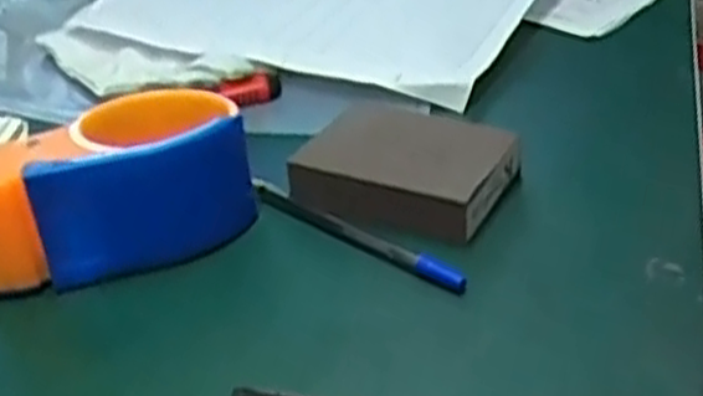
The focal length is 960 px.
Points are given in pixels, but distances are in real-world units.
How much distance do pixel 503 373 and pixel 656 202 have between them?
13.2 cm

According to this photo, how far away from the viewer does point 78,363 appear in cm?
41.4

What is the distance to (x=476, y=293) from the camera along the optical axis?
41.8 cm

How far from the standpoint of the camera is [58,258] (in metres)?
0.44

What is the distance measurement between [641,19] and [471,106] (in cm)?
18.0

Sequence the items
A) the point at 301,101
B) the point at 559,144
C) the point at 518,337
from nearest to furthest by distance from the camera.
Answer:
the point at 518,337
the point at 559,144
the point at 301,101

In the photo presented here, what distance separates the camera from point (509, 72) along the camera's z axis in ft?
2.04

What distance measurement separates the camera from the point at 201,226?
45.7cm

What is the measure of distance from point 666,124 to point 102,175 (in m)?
0.31

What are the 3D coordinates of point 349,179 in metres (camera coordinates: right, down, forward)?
(-0.001, -0.009, 0.465)

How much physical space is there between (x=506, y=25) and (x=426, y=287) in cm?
26.0

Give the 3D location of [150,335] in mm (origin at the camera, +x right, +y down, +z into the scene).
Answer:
(-89, 61, 427)

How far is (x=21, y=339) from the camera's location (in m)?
0.43

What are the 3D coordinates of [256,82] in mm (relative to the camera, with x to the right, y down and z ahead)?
(-58, -71, 590)

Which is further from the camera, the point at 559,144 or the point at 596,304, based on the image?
the point at 559,144

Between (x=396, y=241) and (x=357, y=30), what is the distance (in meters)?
0.26

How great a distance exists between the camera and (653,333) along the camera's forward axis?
15.34 inches

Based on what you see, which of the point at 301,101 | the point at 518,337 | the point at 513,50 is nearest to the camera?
the point at 518,337

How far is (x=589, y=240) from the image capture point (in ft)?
1.46

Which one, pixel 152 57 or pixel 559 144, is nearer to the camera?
pixel 559 144

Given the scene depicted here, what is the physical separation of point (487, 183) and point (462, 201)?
0.03 meters

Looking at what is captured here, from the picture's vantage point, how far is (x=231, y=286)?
45.2cm

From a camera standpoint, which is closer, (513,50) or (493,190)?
(493,190)
